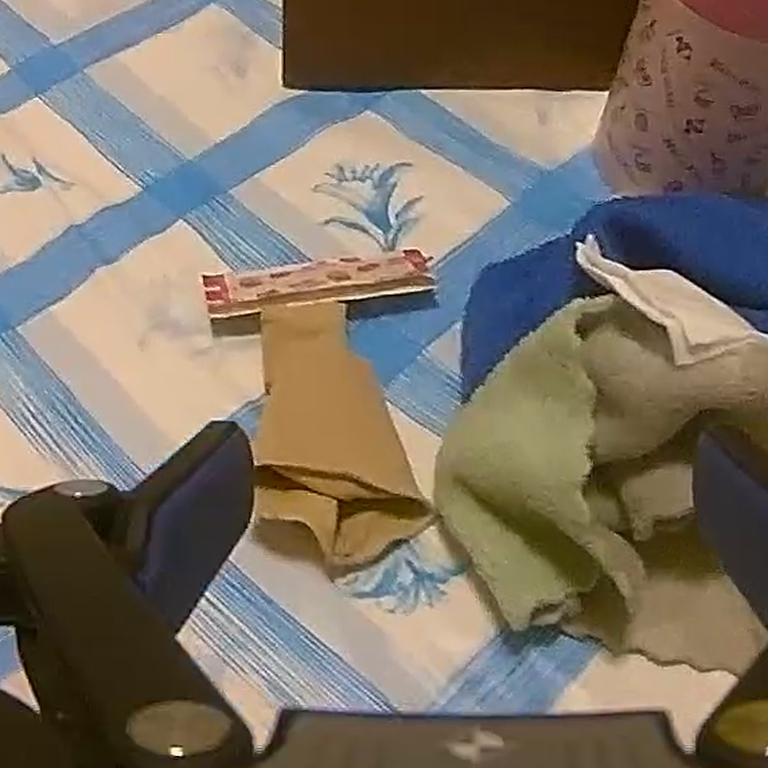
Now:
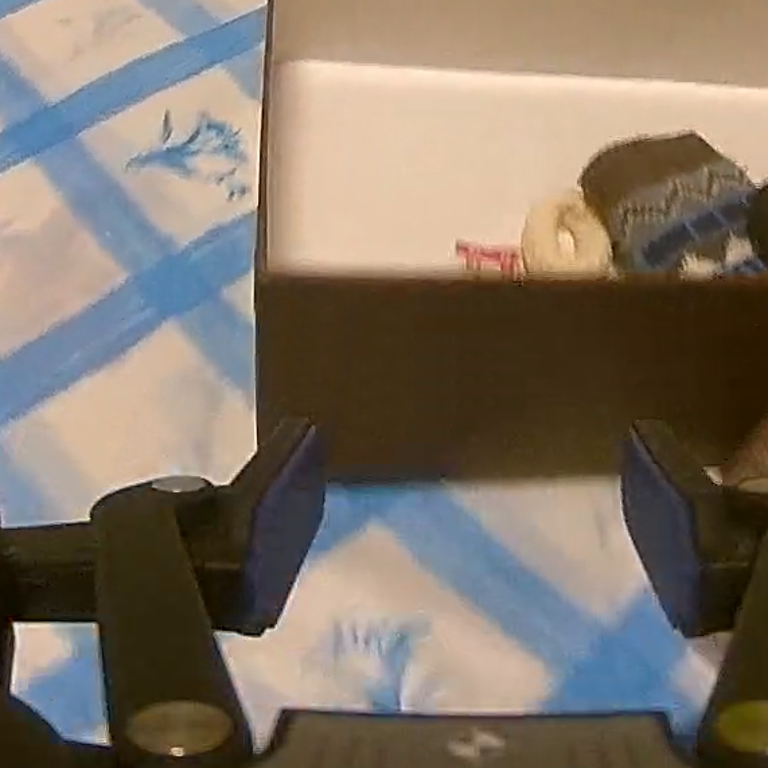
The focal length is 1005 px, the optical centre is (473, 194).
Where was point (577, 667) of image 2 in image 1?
[521, 196]
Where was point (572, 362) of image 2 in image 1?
out of view
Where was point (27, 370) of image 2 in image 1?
[105, 35]
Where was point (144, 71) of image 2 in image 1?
out of view
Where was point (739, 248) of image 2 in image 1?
out of view
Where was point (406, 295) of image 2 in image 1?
out of view
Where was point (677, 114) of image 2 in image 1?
out of view
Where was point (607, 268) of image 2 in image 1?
out of view
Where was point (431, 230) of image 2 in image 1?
out of view
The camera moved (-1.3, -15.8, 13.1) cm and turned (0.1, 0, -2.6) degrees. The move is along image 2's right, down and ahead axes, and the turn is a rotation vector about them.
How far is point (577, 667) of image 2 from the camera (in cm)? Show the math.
Match in image 1: (521, 196)
Lens distortion: too large to triangulate
Estimated depth ≈ 31.2 cm
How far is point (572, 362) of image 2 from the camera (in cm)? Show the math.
Match in image 1: out of view, so can't triangulate
Estimated depth ≈ 30.2 cm
